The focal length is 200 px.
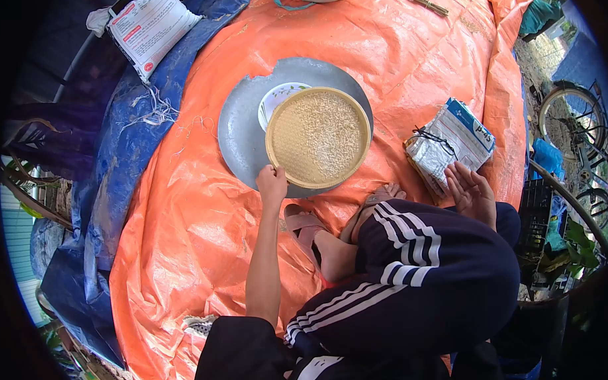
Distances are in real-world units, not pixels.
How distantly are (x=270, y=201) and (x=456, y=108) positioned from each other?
1.901 ft

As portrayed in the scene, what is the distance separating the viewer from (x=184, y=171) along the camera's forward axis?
2.021 feet

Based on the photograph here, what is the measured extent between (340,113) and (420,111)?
355 mm

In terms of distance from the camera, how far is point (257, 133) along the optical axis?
2.114ft

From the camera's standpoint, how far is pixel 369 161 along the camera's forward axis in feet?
2.024

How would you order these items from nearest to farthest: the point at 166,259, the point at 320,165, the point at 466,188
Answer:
the point at 466,188 → the point at 320,165 → the point at 166,259

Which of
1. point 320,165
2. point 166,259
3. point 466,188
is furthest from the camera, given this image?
point 166,259

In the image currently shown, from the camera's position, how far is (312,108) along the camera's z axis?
51.7 centimetres

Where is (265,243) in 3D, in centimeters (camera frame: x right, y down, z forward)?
(-8.1, 11.2, 40.9)

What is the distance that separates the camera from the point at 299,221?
0.569m

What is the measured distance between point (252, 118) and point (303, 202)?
1.078ft

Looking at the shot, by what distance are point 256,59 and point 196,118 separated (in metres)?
0.309

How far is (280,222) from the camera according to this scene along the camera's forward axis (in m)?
0.661

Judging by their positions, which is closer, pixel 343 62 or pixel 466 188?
pixel 466 188

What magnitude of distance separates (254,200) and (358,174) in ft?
1.094

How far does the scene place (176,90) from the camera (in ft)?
2.129

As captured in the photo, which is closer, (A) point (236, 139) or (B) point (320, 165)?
(B) point (320, 165)

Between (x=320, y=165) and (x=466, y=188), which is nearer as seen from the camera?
(x=466, y=188)

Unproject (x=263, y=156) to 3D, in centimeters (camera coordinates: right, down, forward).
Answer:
(-12.8, -10.5, 63.2)

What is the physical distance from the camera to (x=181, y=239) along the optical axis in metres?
0.619

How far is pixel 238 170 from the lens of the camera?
59.3 centimetres

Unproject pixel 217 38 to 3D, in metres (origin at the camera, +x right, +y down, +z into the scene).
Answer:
(-0.396, -0.662, 0.654)

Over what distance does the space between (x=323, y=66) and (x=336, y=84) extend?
0.080 m
